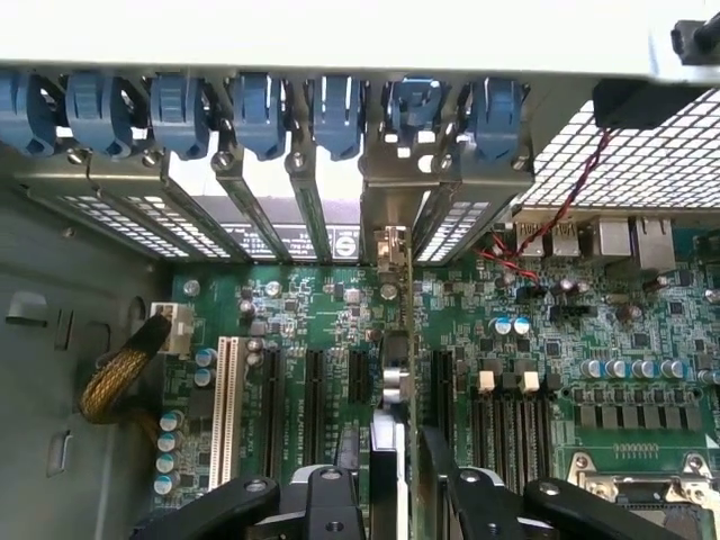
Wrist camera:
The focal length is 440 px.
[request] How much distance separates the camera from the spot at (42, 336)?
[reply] 0.14 metres, roughly.
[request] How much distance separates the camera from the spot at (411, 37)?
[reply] 0.08 metres, roughly.
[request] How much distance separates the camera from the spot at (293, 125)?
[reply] 0.12 metres, roughly.
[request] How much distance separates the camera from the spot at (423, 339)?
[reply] 0.22 metres, roughly.
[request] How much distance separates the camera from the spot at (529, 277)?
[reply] 0.23 metres, roughly.
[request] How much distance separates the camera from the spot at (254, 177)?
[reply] 0.13 metres, roughly.
